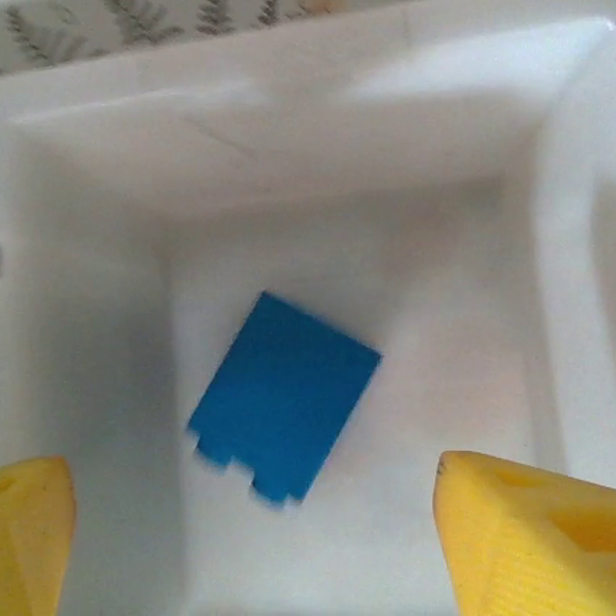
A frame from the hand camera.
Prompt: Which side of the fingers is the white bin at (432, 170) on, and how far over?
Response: right: 4.5 centimetres

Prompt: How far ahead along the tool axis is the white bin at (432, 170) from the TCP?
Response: roughly 6.7 centimetres

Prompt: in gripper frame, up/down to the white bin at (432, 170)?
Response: up: 3.4 centimetres

